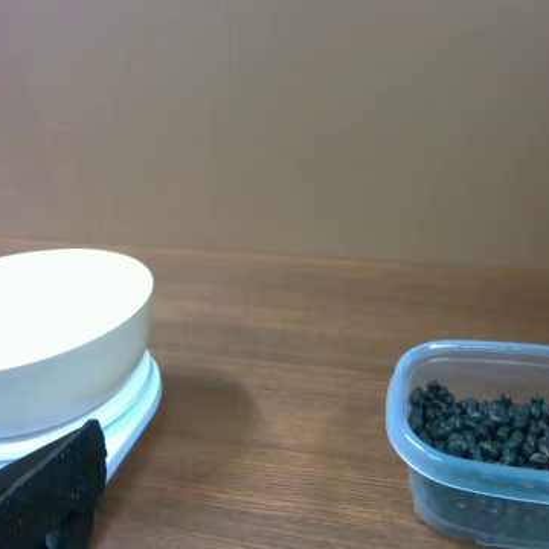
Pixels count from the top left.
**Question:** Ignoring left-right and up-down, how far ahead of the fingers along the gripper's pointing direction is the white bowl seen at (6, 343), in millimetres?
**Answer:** 243

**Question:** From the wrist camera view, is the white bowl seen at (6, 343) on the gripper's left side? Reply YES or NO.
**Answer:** YES

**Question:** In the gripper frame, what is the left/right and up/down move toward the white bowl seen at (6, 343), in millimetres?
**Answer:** 259 to the left and 132 down

